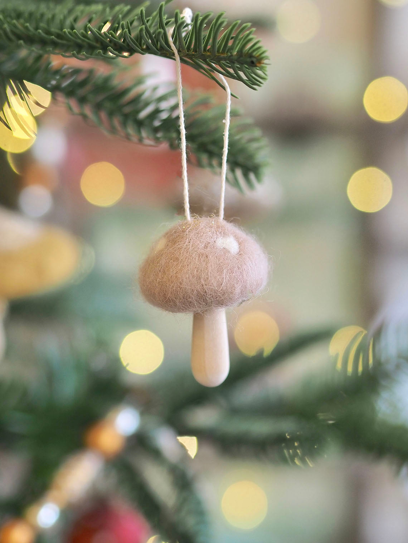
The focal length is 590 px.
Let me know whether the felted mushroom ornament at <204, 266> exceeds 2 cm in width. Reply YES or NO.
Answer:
YES
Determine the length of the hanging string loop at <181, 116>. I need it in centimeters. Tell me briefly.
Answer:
Around 7.5 cm long.
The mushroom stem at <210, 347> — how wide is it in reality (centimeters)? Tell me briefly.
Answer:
Something like 1.5 cm.
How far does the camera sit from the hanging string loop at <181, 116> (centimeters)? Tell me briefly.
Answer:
I'd say 21.2 cm.
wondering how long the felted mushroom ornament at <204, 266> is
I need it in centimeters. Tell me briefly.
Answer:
I'd guess 14.7 cm.
